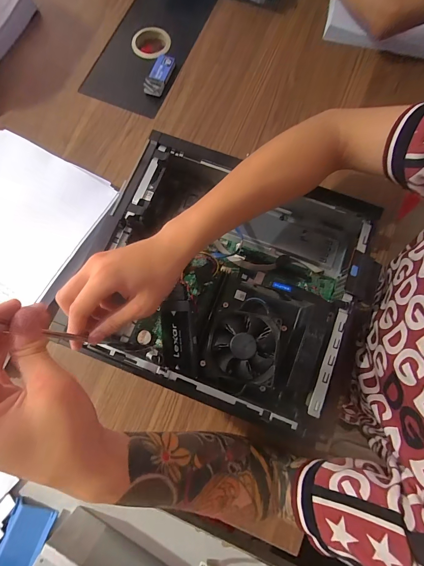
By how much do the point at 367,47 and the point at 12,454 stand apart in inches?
30.77

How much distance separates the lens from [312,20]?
0.57m

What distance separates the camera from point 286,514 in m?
0.29

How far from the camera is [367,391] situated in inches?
13.25

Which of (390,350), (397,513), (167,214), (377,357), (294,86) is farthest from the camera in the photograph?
(294,86)

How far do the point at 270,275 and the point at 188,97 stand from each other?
13.96 inches

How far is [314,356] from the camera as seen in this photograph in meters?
0.32

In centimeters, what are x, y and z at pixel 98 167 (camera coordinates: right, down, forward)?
(-18.6, -18.9, 48.3)

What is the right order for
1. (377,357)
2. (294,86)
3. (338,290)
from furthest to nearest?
(294,86)
(338,290)
(377,357)

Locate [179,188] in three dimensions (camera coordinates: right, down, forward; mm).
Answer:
(-50, -143, 444)

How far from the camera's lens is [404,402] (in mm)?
270

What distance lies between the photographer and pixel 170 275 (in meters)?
0.29

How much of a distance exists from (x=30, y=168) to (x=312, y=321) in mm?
461

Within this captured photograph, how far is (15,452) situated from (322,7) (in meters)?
0.82

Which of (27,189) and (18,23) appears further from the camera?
(18,23)

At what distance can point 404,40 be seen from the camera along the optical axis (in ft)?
1.75

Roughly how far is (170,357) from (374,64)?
2.126 feet

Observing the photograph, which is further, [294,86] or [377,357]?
[294,86]

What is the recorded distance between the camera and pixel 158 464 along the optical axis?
0.764 feet

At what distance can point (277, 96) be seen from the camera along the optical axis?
0.54m

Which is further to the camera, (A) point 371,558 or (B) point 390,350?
(B) point 390,350

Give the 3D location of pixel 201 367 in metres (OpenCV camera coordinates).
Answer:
(-0.013, 0.102, 0.355)

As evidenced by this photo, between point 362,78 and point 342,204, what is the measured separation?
14.27 inches
